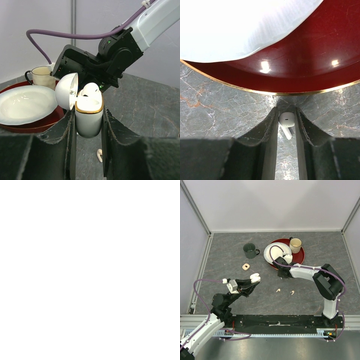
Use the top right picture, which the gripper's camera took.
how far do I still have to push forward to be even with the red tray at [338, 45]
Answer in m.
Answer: roughly 0.032 metres
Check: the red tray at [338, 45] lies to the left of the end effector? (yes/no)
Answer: no
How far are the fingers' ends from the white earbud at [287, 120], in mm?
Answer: roughly 11 millimetres
